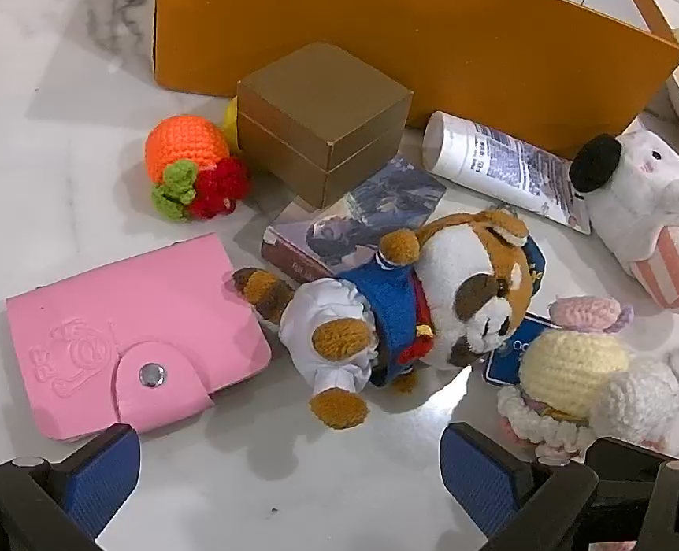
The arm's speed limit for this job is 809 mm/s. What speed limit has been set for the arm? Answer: The arm's speed limit is 809 mm/s.
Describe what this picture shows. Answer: A gripper is over a white marbled surface holding several plush and crocheted toys, a pink snap-closure wallet, a white tube and some boxes.
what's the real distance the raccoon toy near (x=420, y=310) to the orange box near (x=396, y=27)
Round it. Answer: approx. 6 inches
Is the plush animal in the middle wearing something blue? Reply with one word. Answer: Yes
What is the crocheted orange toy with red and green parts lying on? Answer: A white marbled surface
